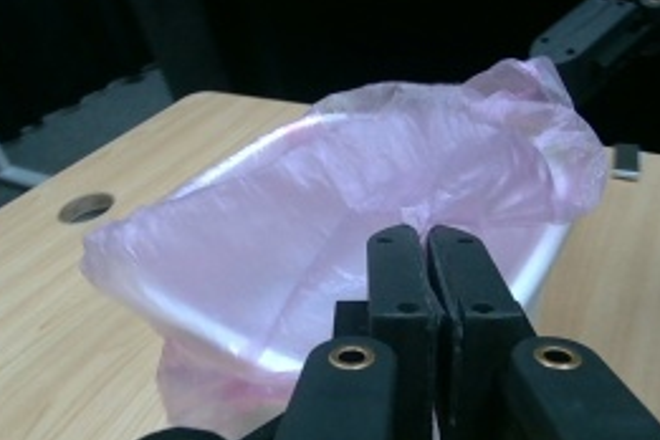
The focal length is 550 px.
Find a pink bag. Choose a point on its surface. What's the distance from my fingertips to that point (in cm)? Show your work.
Where the fingertips would meet: pixel (426, 297), depth ≈ 11.2 cm
Pink bag: pixel (233, 261), depth ≈ 14.1 cm
Ahead = object depth - fingertip depth = 14.1 - 11.2 = 2.9 cm
Right of the fingertips ≈ -4.7 cm
Down from the fingertips ≈ -0.7 cm
Total distance = √(ahead² + right² + down²) = √(2.9² + (-4.7)² + (-0.7)²) = 5.6 cm
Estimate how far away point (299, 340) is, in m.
0.128
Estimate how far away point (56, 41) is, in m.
2.133
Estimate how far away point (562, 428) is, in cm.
6.1
